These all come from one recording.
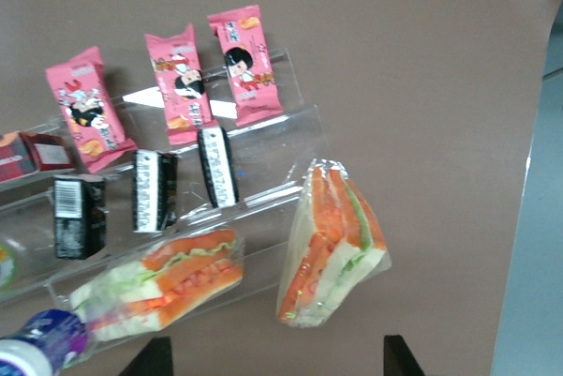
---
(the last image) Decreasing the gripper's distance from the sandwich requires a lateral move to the left.
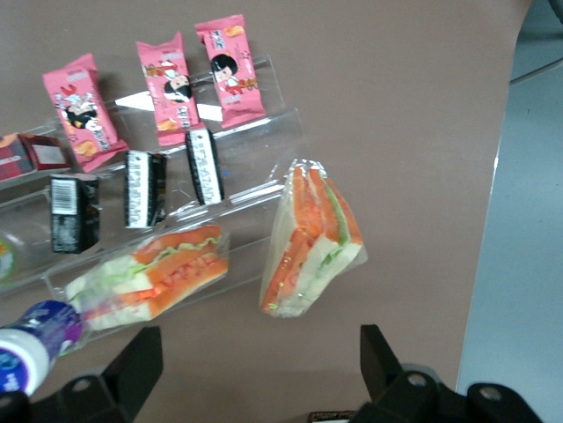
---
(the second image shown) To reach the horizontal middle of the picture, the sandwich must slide right.
